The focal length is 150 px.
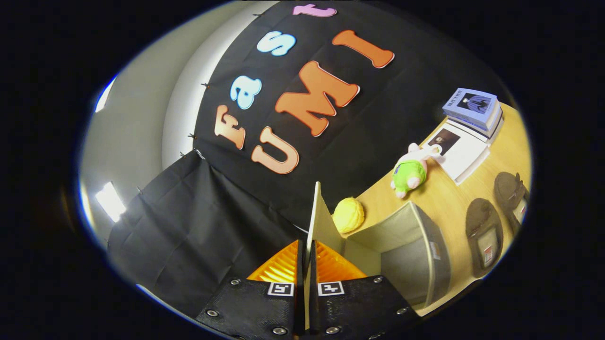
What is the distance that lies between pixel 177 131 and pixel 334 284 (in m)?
1.919

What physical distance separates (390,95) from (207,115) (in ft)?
4.105

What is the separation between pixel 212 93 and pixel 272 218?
1.215 metres

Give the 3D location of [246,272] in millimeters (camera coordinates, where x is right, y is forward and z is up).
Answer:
(-409, 804, -753)

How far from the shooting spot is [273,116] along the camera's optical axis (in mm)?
787

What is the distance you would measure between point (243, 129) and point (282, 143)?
301 mm

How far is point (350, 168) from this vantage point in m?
0.824

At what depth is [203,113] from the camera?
96.3 cm

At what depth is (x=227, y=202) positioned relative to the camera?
1056mm

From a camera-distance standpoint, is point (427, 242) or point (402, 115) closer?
point (427, 242)

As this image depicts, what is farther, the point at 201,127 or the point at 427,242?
the point at 201,127

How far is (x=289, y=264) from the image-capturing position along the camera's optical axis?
9.7 centimetres

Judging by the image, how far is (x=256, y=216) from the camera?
1.110 m

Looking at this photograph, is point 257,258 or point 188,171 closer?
point 257,258

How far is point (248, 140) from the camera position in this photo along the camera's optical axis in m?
0.942

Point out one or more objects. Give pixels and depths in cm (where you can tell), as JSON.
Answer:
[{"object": "yellow ball", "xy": [349, 215], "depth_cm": 61.4}, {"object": "wooden table", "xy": [453, 198]}, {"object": "green plush toy", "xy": [410, 172], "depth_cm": 39.5}, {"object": "storage box", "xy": [416, 255], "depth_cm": 26.4}]

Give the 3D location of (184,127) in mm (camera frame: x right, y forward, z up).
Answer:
(-1245, 1134, 567)

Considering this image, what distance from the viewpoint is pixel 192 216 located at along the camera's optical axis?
86.3cm
